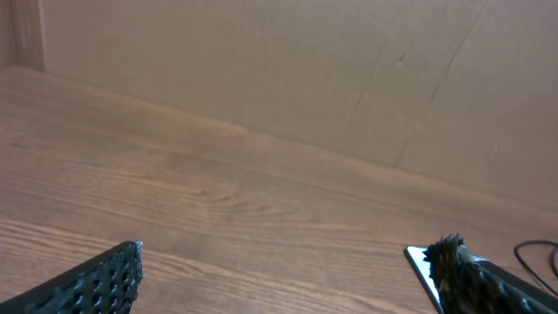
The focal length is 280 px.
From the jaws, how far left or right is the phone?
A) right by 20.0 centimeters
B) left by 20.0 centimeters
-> A
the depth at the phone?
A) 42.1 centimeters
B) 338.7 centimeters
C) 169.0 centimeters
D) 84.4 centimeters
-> A
